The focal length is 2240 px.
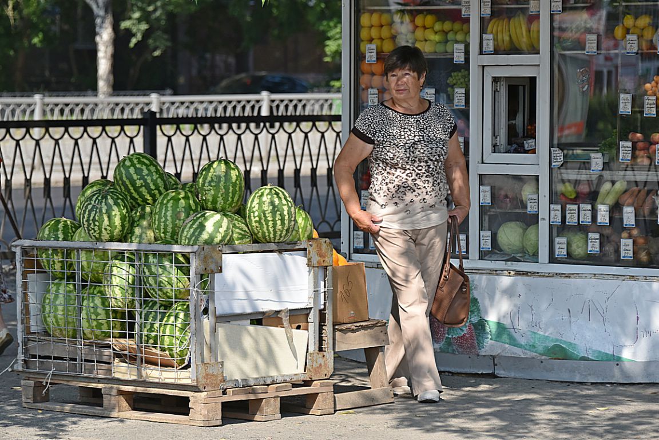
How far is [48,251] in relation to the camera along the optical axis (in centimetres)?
1098

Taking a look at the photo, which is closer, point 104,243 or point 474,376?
point 104,243

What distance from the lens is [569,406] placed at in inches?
442

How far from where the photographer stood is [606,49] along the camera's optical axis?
12703mm

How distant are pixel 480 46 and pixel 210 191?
8.86 feet

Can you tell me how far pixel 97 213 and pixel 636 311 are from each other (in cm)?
320

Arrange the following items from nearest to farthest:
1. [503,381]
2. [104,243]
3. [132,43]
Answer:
[104,243], [503,381], [132,43]

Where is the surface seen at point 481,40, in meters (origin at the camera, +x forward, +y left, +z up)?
(13.01, -0.89, 1.04)

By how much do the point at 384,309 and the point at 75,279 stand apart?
2.79 meters

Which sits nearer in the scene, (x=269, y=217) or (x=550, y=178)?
(x=269, y=217)

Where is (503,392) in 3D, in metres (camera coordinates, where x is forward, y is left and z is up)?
(11.87, -0.92, -0.92)

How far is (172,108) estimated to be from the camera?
41.1m

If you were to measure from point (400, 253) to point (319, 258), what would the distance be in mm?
648

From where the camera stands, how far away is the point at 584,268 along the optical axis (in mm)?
12617

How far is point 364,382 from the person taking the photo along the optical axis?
12.4 meters

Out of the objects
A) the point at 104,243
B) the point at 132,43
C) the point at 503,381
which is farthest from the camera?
the point at 132,43

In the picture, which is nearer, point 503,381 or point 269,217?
point 269,217

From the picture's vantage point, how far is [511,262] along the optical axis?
514 inches

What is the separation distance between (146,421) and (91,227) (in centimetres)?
96

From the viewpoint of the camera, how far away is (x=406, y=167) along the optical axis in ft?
36.3

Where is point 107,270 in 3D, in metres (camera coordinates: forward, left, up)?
(10.62, 1.05, -0.24)

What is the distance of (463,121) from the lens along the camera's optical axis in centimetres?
1348

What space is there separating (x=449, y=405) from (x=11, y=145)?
1110 inches
